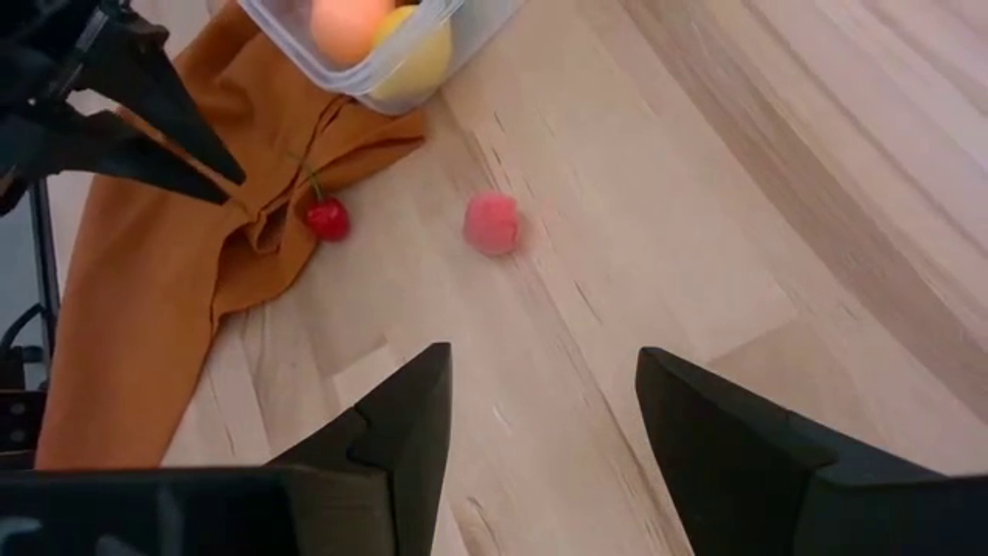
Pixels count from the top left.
A gripper closing on the small pink ball at pixel (x=491, y=209) needs an opening of about 2.8 cm.
The yellow lemon at pixel (x=417, y=77) lies at a distance from the red cherry at pixel (x=328, y=218) of about 9.4 cm.
